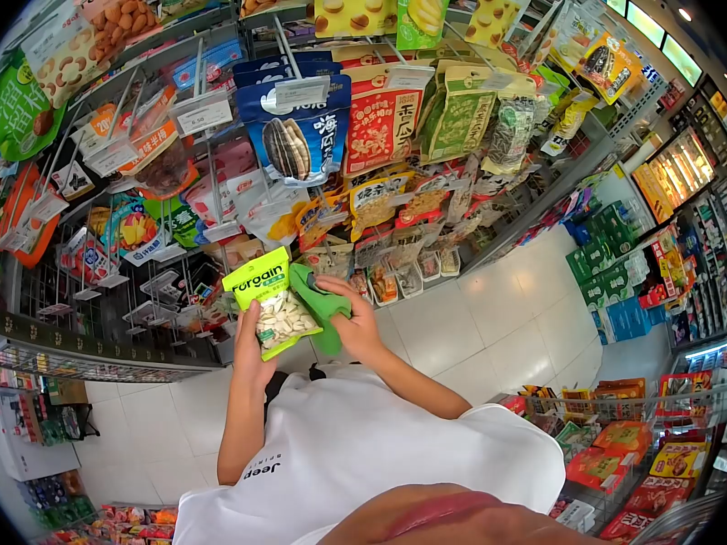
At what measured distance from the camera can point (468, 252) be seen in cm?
165.5

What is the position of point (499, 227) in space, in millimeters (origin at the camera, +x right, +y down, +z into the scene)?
(716, -239, 1329)

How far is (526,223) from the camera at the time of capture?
1.07 metres

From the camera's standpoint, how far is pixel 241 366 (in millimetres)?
357

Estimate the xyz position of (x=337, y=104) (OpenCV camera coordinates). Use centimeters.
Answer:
(-3.3, -22.3, 32.2)

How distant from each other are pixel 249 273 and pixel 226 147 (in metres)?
0.35

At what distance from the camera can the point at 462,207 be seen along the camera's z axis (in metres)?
0.86

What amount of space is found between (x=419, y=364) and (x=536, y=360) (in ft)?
2.99

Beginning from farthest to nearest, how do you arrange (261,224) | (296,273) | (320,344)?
(261,224) → (320,344) → (296,273)

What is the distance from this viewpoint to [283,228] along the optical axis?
609 mm

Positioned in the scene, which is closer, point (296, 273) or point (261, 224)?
point (296, 273)

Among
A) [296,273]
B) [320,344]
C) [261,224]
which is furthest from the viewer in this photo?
[261,224]

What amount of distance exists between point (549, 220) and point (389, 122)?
0.90m

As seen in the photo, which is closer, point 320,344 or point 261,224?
point 320,344

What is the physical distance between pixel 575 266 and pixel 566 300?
291 millimetres

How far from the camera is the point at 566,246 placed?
1.94m

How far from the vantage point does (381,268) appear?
143.1 cm

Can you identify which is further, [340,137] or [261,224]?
[261,224]

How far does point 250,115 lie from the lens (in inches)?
11.95

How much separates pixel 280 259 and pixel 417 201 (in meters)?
0.48

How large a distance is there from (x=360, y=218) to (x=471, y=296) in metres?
1.27

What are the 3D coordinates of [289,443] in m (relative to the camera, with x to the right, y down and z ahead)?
(-0.089, 0.205, 0.282)

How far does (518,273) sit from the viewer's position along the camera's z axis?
1880mm
